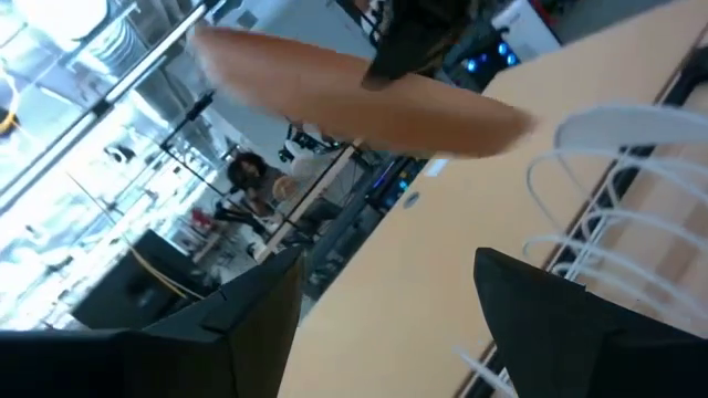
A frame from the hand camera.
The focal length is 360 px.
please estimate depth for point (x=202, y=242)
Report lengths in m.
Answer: 4.04m
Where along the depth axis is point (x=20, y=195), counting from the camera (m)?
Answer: 3.13m
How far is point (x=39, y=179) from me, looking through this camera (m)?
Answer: 3.17m
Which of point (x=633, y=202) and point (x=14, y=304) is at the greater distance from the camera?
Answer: Point (x=14, y=304)
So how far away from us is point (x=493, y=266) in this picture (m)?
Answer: 0.09m
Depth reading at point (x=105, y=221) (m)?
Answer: 3.85m
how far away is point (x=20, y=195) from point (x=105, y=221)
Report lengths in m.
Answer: 0.80m
